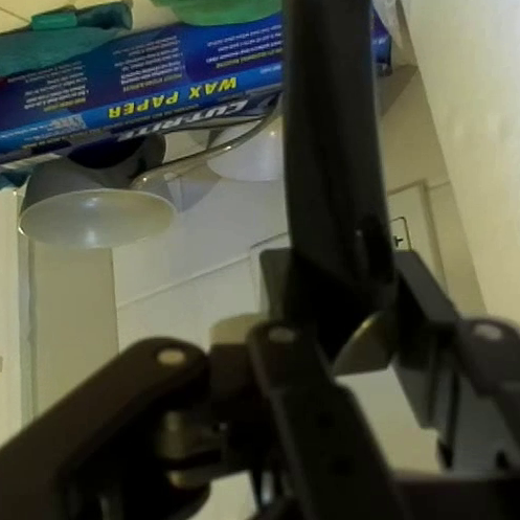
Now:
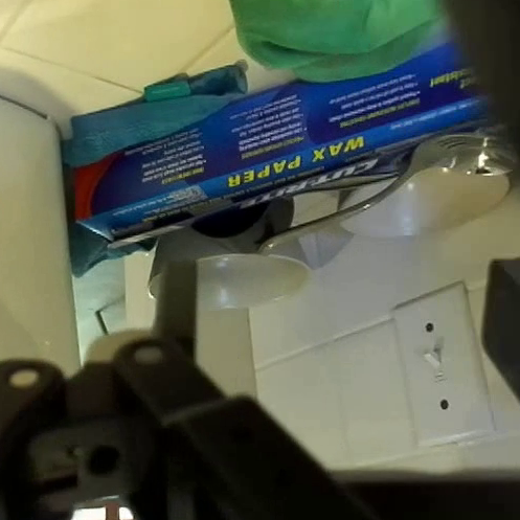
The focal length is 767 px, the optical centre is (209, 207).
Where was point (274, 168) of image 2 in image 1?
[153, 103]
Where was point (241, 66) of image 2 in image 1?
[127, 3]
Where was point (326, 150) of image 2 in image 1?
[202, 88]
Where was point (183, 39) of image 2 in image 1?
out of view
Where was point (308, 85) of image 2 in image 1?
[188, 27]
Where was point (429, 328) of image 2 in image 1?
hidden
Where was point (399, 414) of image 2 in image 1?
hidden
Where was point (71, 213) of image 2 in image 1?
out of view
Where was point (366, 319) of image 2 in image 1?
[224, 259]
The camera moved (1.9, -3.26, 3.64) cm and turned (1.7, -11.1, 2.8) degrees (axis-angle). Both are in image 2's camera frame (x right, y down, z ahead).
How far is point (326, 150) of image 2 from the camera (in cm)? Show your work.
Match in image 1: (202, 88)
Lens distortion: small
With the camera's turn undone = (202, 88) rotated by (-1.7, 11.1, -2.8) degrees = (347, 106)
Shift in y = 106 - 150 = -44 px
Pixels from centre = 106 - 207 = -101 px
Depth = (focal length * move down - pixels from centre * move ahead) / shift = (767 * (-3.26) - (-101) * 3.64) / (-44) = (-2500.42 - (-367.64)) / (-44) = -2132.78 / (-44) = 48.5 cm
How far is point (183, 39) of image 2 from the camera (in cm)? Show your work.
Match in image 1: out of view, so can't triangulate
Depth by eye: about 47.3 cm
